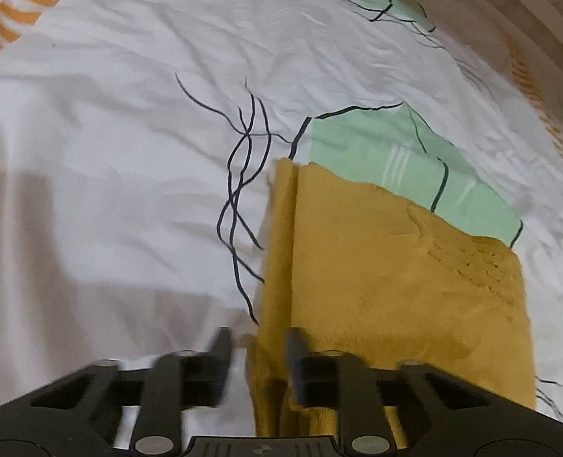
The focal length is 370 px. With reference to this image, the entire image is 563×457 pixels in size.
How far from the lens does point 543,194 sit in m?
0.408

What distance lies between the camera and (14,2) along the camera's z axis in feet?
0.752

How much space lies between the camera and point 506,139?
1.389 ft

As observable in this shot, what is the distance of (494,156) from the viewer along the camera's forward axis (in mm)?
384

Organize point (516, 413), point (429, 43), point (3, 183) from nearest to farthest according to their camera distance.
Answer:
1. point (516, 413)
2. point (3, 183)
3. point (429, 43)

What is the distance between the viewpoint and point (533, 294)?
0.290 m

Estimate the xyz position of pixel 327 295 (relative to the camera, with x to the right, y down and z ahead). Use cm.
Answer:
(2.5, 3.5, 19.1)

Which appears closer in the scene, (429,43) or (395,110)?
(395,110)

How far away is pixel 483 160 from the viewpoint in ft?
1.215

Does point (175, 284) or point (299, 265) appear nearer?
point (175, 284)

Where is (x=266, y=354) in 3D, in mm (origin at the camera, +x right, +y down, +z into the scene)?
(-7, 58, 163)

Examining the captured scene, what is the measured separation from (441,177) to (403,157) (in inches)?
1.56

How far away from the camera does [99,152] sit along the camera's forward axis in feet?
0.617

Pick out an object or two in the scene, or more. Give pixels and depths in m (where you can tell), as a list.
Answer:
- mustard-yellow garment (389, 270)
- white patterned bedsheet (69, 147): 0.181 m

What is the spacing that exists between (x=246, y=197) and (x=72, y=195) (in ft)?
0.329

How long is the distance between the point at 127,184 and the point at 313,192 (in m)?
0.115

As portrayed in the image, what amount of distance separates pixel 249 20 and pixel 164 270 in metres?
0.288

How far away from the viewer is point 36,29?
22.3 cm
